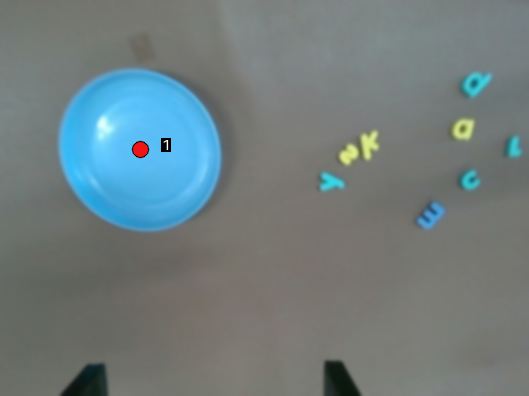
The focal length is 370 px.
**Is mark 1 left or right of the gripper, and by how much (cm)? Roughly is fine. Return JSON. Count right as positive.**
{"right_cm": -12}

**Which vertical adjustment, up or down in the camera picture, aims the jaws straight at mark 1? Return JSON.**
{"answer": "up"}

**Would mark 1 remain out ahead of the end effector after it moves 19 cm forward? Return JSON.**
{"answer": true}

